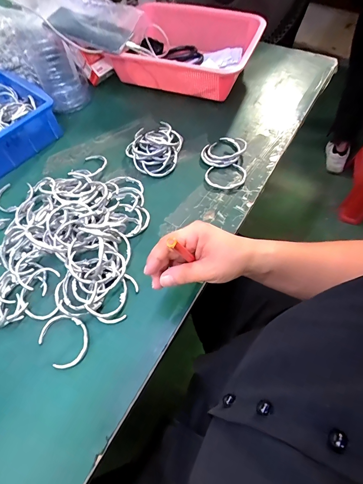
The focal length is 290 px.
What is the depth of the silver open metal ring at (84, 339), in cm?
36.4
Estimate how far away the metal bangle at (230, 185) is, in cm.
49.0
